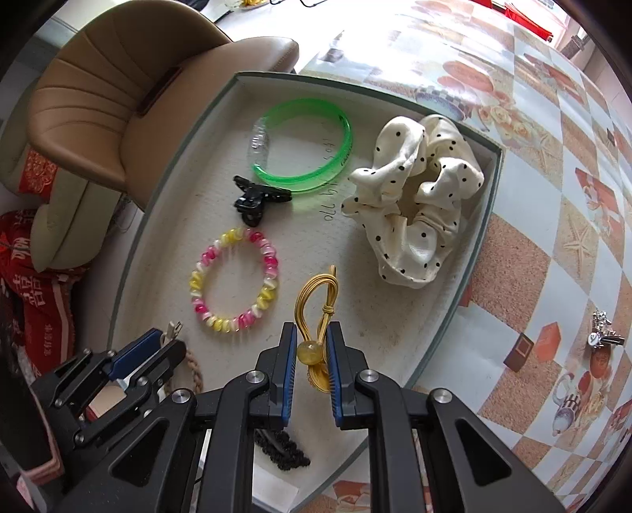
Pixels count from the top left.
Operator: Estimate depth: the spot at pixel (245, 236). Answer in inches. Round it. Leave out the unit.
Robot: 6
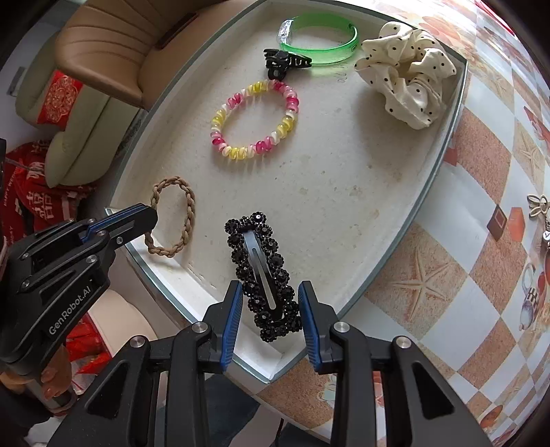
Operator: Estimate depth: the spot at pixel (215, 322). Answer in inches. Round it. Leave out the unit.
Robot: 3
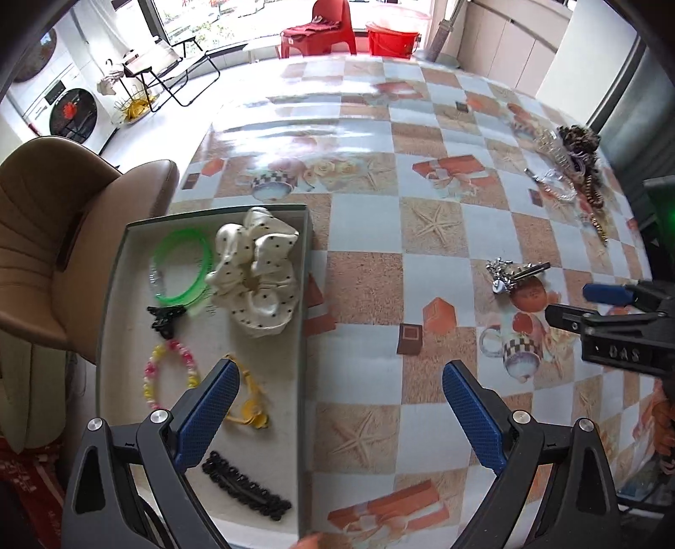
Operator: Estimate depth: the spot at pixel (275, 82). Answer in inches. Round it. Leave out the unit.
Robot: 13
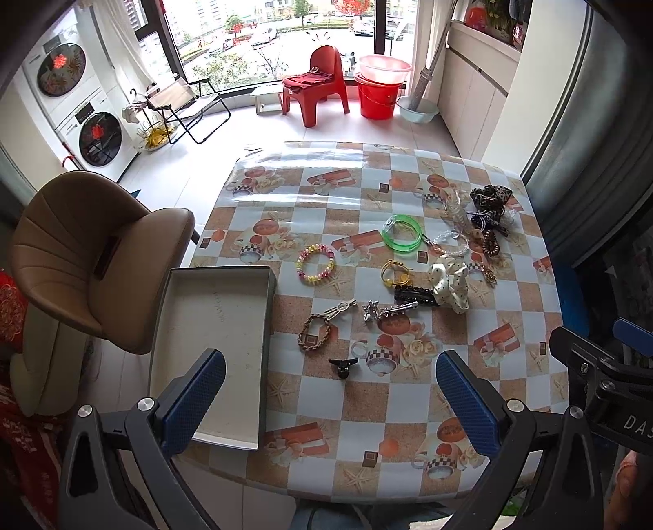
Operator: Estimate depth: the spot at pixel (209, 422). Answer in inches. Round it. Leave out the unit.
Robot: 13
